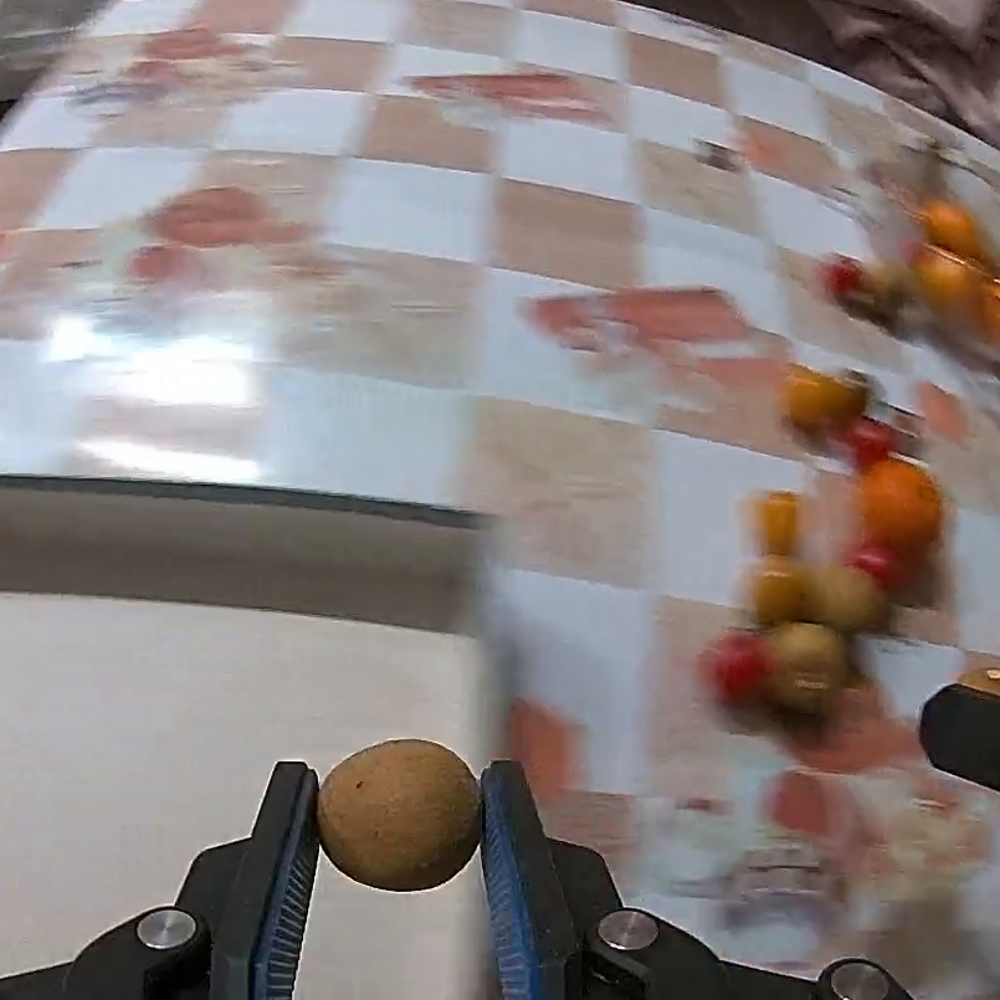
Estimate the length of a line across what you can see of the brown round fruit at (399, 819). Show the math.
Real size: about 2.3 cm
Endpoints: (399, 740), (399, 890)
Size in the image = 890 - 740 = 150 px
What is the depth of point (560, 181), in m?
0.306
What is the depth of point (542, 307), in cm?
27.3
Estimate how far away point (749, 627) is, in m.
0.227
